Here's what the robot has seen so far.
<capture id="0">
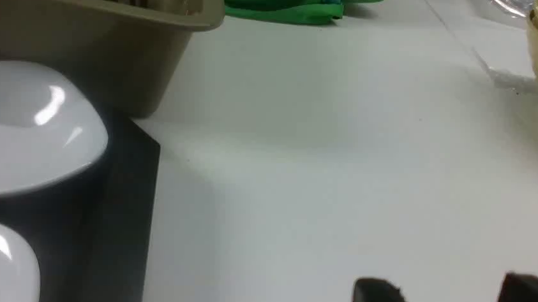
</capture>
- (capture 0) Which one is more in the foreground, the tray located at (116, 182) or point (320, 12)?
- the tray located at (116, 182)
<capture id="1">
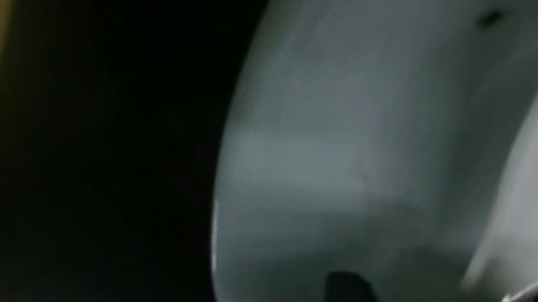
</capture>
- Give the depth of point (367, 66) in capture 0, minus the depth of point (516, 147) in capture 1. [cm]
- 48.1 centimeters
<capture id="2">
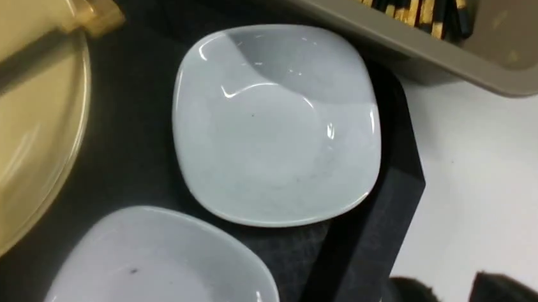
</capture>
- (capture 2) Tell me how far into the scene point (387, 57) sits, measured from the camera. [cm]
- 37.3 centimeters
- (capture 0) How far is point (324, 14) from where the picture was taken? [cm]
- 63.5 centimeters
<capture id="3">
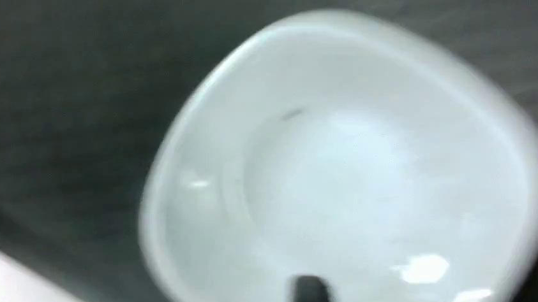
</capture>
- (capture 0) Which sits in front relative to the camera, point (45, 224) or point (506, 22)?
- point (45, 224)
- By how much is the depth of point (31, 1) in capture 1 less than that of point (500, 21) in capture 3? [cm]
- 10.1 centimeters
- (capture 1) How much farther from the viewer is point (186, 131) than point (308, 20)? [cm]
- 2.2 centimeters
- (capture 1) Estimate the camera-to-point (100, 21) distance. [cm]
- 12.0 centimeters
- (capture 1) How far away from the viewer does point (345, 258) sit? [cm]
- 12.2 centimeters
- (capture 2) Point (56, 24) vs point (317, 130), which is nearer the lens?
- point (56, 24)
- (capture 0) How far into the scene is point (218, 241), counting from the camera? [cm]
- 33.3 centimeters
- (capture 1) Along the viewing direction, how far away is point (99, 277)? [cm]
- 14.6 centimeters
